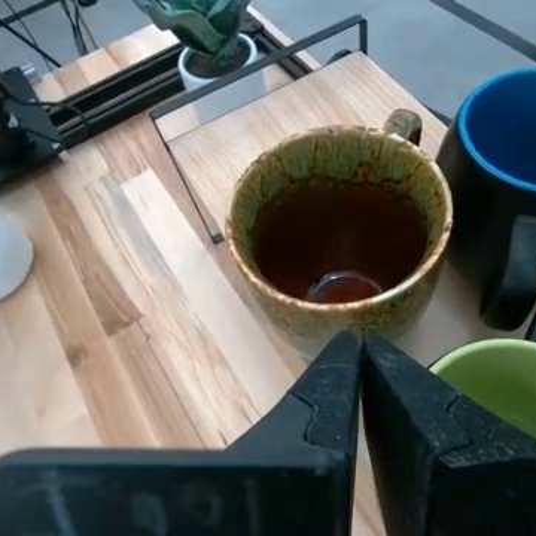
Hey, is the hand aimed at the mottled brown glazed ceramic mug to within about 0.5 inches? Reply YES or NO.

NO.

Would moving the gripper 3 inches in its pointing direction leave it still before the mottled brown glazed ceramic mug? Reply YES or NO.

YES.

